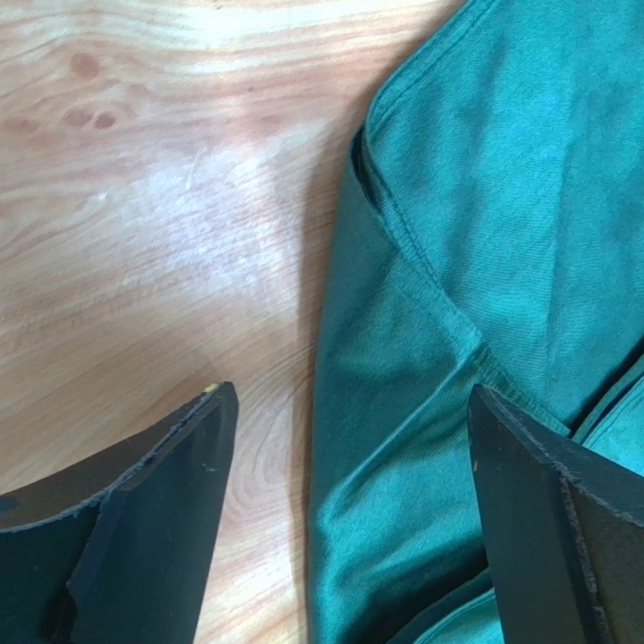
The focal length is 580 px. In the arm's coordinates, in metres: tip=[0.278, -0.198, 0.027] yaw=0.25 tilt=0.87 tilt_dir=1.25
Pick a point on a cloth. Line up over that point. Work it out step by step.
Cloth: pixel (546, 258)
Spot straight below the gripper: (311, 382)
Gap right in the picture ≈ 0.099 m
Gap up in the picture ≈ 0.033 m
Picture right, in the arm's axes = (cos(yaw), sin(yaw)) = (cos(0.25), sin(0.25)) = (0.969, 0.247)
Picture up, in the arm's axes = (-sin(yaw), cos(yaw)) = (-0.247, 0.969)
Move = gap right × picture right + gap up × picture up = 0.099 × (0.969, 0.247) + 0.033 × (-0.247, 0.969) = (0.088, 0.056) m
New position = tip + move = (0.278, -0.198) + (0.088, 0.056) = (0.366, -0.142) m
Length of the move = √(0.088² + 0.056²) = 0.104 m
Lined up before the move (within 0.02 m)? 0.104 ≥ 0.02, so no
